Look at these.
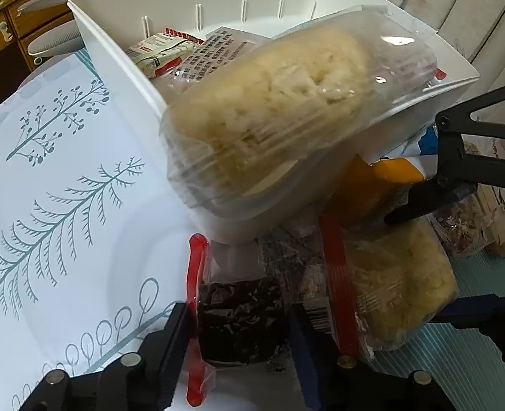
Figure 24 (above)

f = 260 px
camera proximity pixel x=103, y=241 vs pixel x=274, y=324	pixel x=274, y=324
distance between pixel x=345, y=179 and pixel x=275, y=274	6.0 centimetres
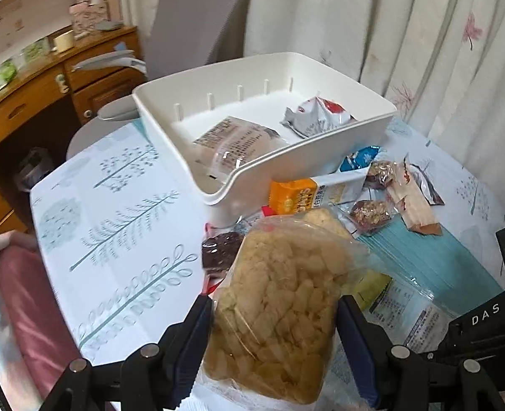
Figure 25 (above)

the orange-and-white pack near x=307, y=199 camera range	27.4 centimetres
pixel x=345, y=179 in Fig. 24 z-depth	12.8 centimetres
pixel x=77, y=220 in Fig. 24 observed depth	13.1 centimetres
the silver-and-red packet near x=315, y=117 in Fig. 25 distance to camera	34.2 centimetres
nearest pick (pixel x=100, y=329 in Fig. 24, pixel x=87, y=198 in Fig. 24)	pixel x=100, y=329 in Fig. 24
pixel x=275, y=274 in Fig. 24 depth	13.1 centimetres
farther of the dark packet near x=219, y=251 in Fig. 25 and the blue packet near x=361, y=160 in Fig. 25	the blue packet
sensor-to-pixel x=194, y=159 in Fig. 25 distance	33.4 centimetres
